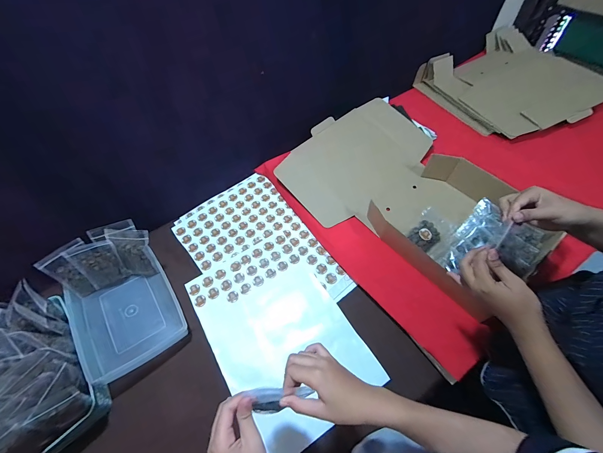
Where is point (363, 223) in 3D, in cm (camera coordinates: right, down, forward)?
(18.0, -0.7, 79.1)

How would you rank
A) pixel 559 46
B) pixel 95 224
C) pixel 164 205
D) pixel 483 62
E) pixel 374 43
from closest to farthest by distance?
pixel 95 224, pixel 164 205, pixel 374 43, pixel 483 62, pixel 559 46

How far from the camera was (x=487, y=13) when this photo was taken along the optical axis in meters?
1.090

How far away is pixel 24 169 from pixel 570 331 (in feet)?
3.623

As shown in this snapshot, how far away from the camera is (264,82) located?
0.845 metres

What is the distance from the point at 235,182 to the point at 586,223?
87.8 cm

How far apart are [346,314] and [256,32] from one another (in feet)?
2.610

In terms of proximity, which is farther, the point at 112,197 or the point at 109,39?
the point at 112,197

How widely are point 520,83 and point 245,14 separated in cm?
119.5

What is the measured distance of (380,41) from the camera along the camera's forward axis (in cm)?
99.2

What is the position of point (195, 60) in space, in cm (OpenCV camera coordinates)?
(-29.2, -45.8, 75.7)

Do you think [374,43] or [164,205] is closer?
[164,205]

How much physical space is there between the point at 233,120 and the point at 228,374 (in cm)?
71.6

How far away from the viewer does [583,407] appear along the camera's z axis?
0.365 meters

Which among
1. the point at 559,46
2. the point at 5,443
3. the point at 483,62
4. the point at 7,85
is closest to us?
the point at 5,443

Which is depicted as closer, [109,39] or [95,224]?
[109,39]

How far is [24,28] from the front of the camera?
1.833ft

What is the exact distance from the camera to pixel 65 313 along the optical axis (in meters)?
0.658

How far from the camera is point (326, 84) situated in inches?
45.13

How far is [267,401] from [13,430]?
18.20 inches

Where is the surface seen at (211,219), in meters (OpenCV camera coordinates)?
(-0.286, -0.020, 0.869)

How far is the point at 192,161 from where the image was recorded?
34.38 inches

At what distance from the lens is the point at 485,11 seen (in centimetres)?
106.2
